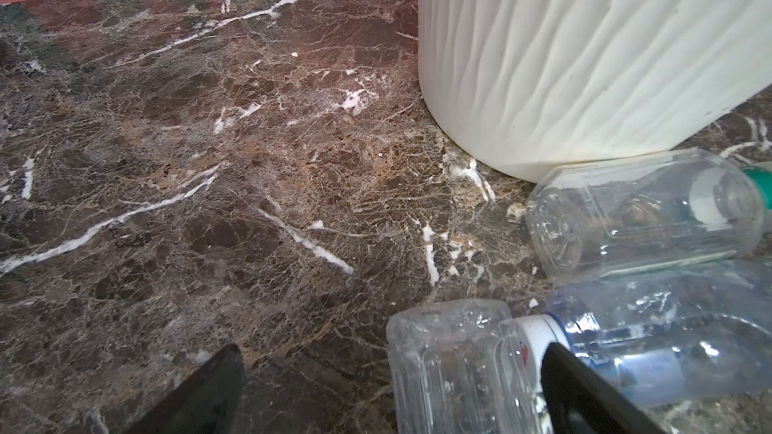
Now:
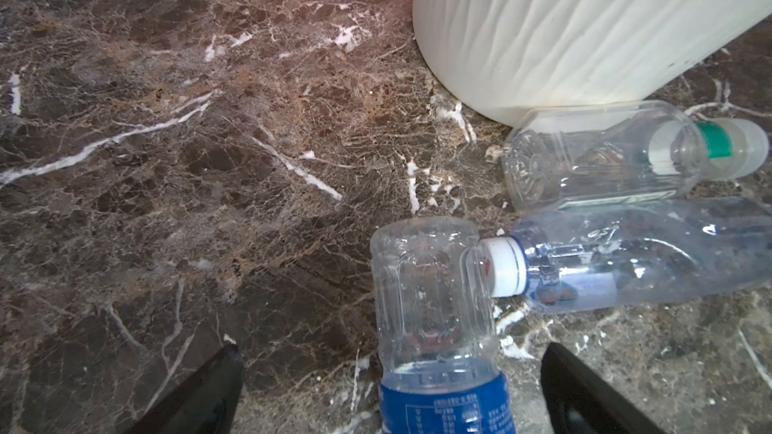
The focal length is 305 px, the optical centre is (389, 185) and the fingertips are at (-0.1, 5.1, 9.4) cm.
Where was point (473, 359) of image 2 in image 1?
out of view
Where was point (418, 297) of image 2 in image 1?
[445, 389]
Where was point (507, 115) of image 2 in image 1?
[526, 171]
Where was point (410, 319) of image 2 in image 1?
[437, 419]
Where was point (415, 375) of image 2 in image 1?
out of view
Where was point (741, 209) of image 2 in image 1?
out of view
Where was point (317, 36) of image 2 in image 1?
[325, 102]
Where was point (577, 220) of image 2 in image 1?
[621, 287]
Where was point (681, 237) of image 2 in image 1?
[757, 310]
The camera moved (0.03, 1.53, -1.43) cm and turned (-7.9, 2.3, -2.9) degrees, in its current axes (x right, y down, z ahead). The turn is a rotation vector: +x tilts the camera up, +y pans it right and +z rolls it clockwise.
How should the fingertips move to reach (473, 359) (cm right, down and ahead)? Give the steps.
Same point in image 1: out of view, so can't triangulate
Depth ~ 14.0 cm
Right of the camera ~ 3.9 cm
Down from the camera ~ 7.5 cm
Offset = (right, down, depth) - fingertips = (3.9, 7.5, 14.0) - (-0.1, 5.1, 9.4) = (4.0, 2.4, 4.6) cm
Would closing now pinch that exact spot? no
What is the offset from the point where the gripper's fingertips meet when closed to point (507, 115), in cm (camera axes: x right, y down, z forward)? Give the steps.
Same point in image 1: (526, 171)
Lens distortion: small, but non-square pixels can throw off triangulation
Depth ~ 23.2 cm
Right of the camera ~ 9.0 cm
Down from the camera ~ -5.0 cm
Offset = (right, down, depth) - fingertips = (9.0, -5.0, 23.2) - (-0.1, 5.1, 9.4) = (9.1, -10.1, 13.8) cm
Would closing now pinch that exact spot? no
